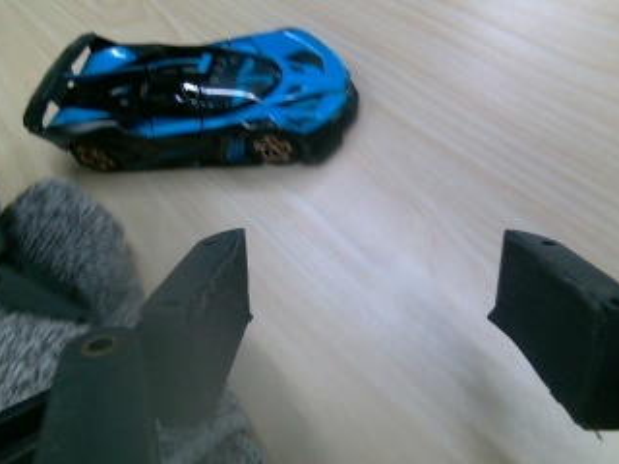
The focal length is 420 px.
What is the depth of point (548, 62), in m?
0.195
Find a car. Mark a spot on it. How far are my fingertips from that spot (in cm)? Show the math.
Where the fingertips would meet: pixel (369, 255), depth: about 11.2 cm
Car: pixel (244, 101), depth: about 18.2 cm
Ahead = object depth - fingertip depth = 18.2 - 11.2 = 7.0 cm
Right of the fingertips: about -4.8 cm
Down from the fingertips: about -6.3 cm
Distance = sqrt(ahead^2 + right^2 + down^2) = sqrt(7.0^2 + (-4.8)^2 + (-6.3)^2) = 10.6 cm
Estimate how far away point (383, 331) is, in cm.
14.5
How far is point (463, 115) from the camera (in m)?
0.188
